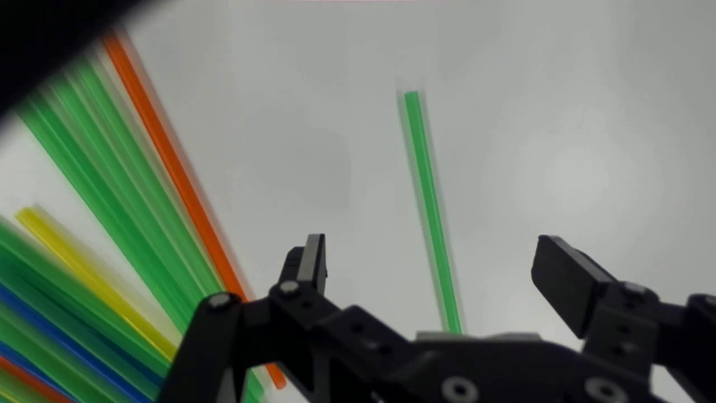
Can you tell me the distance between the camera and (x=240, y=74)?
21.1 centimetres

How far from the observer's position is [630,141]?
24.1 centimetres

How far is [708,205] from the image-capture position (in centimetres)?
25.8

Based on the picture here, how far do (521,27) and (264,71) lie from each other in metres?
0.147

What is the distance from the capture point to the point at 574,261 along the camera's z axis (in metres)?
0.134

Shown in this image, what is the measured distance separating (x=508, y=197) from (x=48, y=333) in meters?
0.295

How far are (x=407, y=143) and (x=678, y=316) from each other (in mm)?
150

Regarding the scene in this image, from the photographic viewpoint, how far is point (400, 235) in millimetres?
243

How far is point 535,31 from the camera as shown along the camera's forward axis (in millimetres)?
219

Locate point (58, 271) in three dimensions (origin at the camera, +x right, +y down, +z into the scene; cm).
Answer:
(-17.4, 4.2, 22.7)

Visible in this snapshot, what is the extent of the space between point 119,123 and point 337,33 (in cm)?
13.0

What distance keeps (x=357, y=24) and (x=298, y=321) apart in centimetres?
16.9

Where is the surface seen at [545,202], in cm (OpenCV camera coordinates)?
(12.4, 0.1, 24.6)

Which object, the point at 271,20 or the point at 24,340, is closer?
the point at 271,20

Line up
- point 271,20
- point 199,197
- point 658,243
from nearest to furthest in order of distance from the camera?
point 271,20 → point 199,197 → point 658,243

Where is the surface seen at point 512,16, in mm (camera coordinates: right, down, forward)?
(90, -104, 216)

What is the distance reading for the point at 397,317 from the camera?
258 mm

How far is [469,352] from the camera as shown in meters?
0.084

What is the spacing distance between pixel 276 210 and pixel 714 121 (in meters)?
0.281

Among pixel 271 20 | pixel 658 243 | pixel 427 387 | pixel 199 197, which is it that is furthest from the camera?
pixel 658 243

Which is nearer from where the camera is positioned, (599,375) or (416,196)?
(599,375)

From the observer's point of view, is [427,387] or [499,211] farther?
[499,211]

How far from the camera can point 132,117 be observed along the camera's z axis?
211mm
